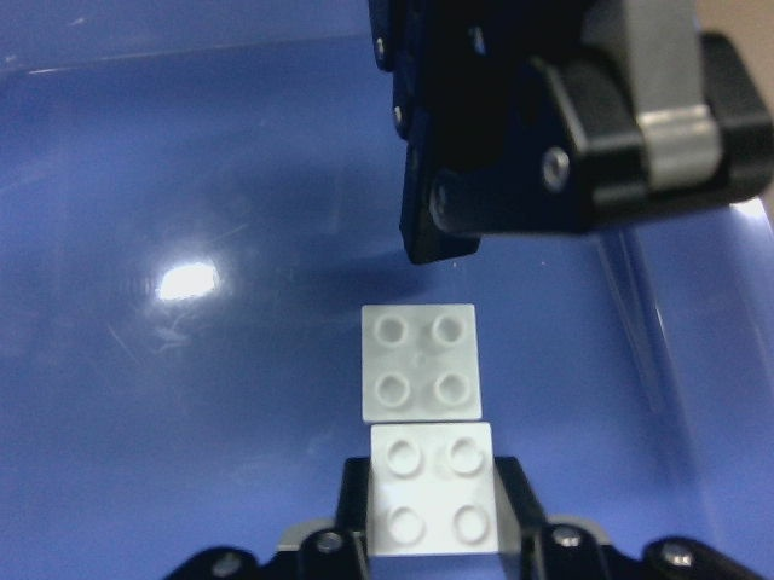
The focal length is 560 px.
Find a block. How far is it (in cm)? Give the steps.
Location: (420, 349)
Opposite edges: (419, 305), (422, 420)
Apparent size = √((422 − 419)² + (420 − 305)²) = 115 px
Physical size ≈ 3.2 cm
Distance from the camera = focal length × physical size / apparent size = 560 × 3.2 / 115 = 15.6 cm
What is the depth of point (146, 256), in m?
0.182
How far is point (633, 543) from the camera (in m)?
0.158
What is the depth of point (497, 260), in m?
0.183
